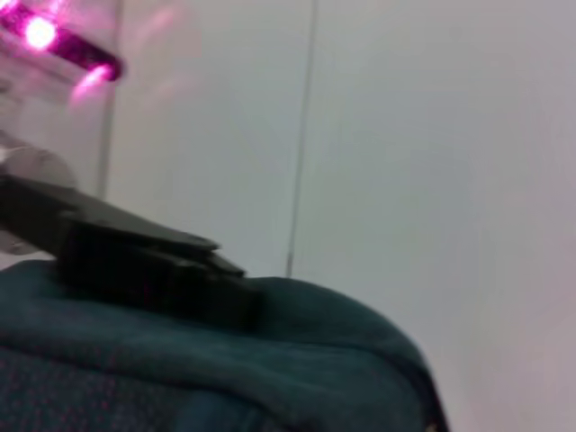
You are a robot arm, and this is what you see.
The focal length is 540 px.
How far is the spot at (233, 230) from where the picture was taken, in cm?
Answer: 74.9 centimetres.
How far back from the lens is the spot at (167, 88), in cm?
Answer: 92.2 centimetres.
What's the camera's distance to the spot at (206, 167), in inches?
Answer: 32.0 inches.
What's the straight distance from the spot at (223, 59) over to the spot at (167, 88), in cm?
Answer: 18.3 centimetres.
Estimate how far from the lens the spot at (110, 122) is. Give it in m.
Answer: 1.129 metres.
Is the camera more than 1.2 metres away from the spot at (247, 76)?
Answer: No.
